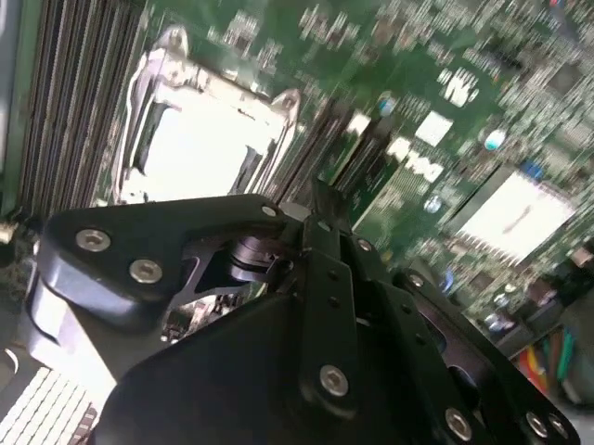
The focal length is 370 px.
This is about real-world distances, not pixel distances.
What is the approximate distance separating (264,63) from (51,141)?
0.382 feet

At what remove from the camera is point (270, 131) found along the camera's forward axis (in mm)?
175

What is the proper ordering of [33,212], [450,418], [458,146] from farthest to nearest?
[33,212] → [458,146] → [450,418]

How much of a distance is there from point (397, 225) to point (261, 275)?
114mm

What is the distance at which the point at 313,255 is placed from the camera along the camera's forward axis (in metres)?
0.102

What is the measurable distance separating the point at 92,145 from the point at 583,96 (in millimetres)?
235

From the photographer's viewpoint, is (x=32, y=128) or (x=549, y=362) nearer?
(x=32, y=128)

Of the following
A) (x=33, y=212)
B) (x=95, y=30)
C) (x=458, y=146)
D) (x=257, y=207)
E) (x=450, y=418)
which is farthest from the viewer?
(x=33, y=212)

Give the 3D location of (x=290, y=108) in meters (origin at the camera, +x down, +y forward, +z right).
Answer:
(-0.052, 0.172, -0.003)

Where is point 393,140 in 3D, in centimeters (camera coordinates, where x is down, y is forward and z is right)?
(-3.5, 16.1, 4.3)

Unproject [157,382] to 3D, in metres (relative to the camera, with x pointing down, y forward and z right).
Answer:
(0.026, 0.058, -0.022)

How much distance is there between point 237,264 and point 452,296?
0.560 feet

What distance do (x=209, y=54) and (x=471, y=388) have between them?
0.522 ft

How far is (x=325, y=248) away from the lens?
11.3 cm

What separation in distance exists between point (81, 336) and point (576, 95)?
0.209 m

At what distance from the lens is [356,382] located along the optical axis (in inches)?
2.64

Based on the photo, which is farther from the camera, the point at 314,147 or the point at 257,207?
the point at 314,147

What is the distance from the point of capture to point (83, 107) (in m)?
0.175

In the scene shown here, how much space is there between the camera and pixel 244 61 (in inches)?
6.39

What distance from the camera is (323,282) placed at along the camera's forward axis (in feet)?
0.301

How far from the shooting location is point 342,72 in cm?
16.4

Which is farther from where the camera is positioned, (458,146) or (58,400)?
(58,400)

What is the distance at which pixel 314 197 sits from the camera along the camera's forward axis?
0.495ft
